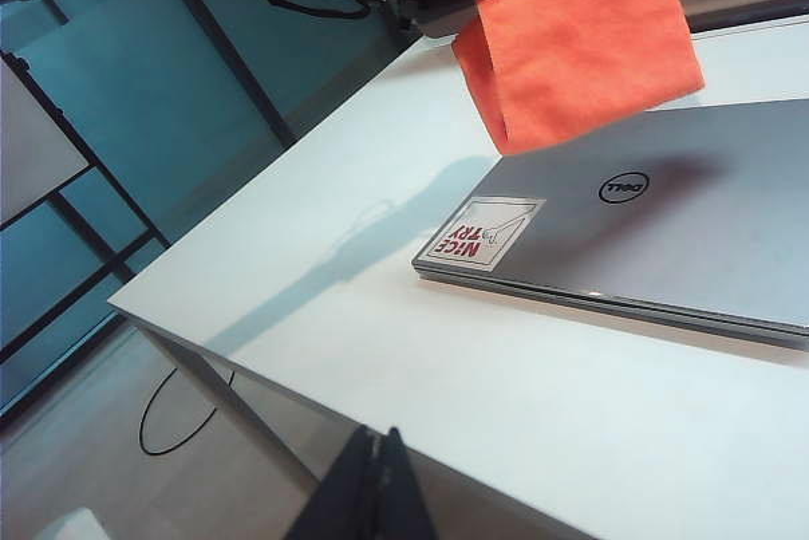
The left-right offset of the bright orange rag with respect to the end effector is 92 millimeters to the right.
In this image, the silver laptop sits on the gripper's right.
The estimated depth of the silver laptop from the camera is 420 millimeters.
